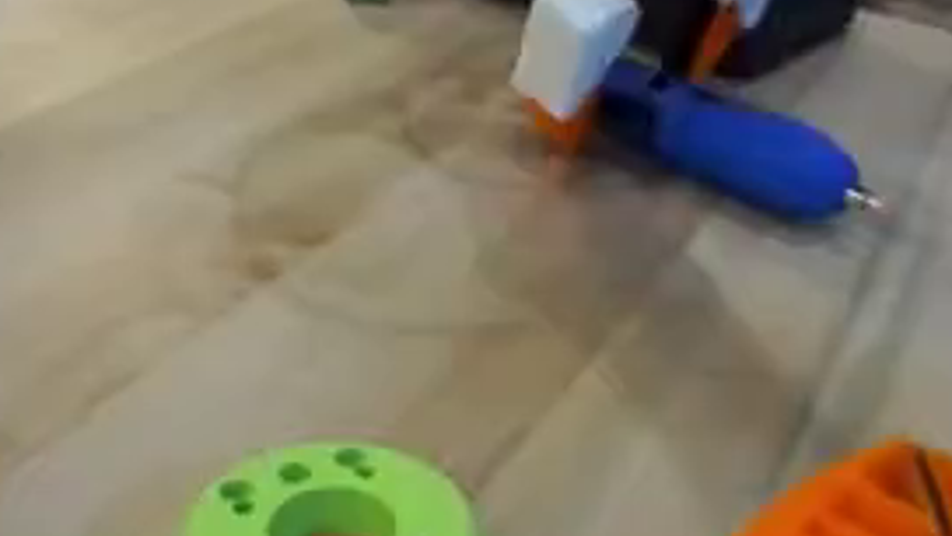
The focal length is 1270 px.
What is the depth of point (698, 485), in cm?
45.8
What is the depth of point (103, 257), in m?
0.532
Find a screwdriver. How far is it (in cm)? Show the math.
Location: (747, 148)
Endpoints: (720, 187), (759, 109)
Span in the image = sqrt((759 - 720)**2 + (187 - 109)**2) = 87 px
Physical span ~ 4.2 cm
Distance from the camera = focal length * physical span / span in the image = 1270 * 4.2 / 87 = 61.3 cm
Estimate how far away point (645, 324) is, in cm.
54.3
